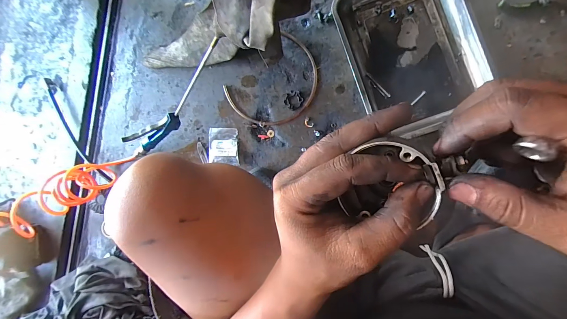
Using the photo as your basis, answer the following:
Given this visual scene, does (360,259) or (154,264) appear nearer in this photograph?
(360,259)

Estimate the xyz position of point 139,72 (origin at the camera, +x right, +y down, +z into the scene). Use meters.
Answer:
(-0.372, -0.223, 0.716)

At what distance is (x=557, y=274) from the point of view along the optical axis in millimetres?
310

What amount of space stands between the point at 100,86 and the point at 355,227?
0.800m

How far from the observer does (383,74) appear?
627 mm

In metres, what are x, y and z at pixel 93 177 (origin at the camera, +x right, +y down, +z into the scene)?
(-0.473, 0.044, 0.692)

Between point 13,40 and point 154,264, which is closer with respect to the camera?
point 154,264

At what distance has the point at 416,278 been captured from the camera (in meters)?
0.337

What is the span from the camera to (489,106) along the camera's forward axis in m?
0.139

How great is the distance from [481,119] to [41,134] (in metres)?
0.988

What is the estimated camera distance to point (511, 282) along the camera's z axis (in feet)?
1.083

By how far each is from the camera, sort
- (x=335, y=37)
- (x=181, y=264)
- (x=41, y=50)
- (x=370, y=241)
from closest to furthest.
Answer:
(x=370, y=241) → (x=181, y=264) → (x=335, y=37) → (x=41, y=50)

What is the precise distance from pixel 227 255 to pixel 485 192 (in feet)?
0.681

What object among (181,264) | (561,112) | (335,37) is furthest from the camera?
(335,37)

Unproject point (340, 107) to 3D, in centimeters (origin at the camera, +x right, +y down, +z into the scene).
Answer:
(12.8, -11.6, 62.2)

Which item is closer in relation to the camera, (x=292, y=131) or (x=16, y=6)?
(x=292, y=131)

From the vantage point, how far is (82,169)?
691 mm

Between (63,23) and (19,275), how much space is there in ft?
2.203

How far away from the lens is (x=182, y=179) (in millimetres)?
254

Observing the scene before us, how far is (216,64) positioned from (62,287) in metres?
0.640

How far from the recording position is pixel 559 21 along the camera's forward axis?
0.563m

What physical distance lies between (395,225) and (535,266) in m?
0.301

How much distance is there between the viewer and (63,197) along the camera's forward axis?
0.630m
